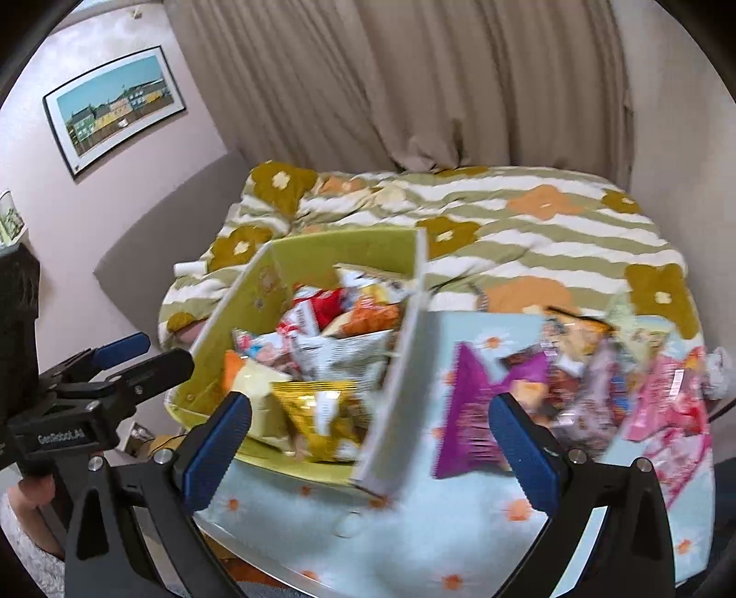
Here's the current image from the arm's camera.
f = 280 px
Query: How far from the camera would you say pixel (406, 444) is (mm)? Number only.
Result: 267
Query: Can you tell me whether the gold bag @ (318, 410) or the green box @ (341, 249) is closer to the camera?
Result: gold bag
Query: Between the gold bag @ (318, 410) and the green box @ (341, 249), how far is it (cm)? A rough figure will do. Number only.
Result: 22
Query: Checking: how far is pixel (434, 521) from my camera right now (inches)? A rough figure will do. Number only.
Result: 8
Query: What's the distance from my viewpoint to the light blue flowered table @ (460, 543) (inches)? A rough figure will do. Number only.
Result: 7
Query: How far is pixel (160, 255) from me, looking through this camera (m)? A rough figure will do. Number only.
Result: 0.90
